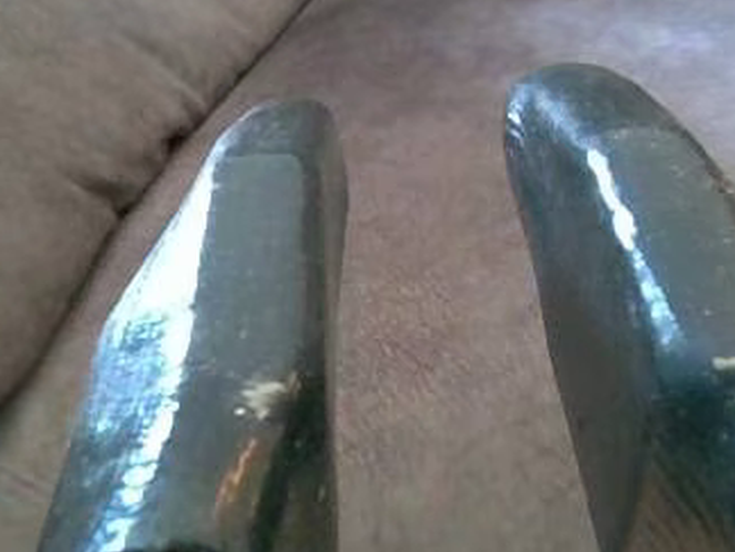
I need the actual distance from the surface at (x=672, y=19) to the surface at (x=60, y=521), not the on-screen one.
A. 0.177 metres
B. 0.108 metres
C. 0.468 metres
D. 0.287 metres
C
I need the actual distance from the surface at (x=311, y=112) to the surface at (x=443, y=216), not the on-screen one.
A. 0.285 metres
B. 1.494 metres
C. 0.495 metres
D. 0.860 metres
A
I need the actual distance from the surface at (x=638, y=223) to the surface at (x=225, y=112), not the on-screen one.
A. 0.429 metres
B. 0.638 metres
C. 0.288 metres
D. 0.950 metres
A
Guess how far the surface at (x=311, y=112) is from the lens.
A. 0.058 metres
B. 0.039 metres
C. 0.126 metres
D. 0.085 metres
D
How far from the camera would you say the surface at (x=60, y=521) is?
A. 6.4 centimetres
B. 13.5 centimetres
A
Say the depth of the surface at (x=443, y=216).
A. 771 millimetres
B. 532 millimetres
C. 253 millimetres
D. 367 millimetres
D
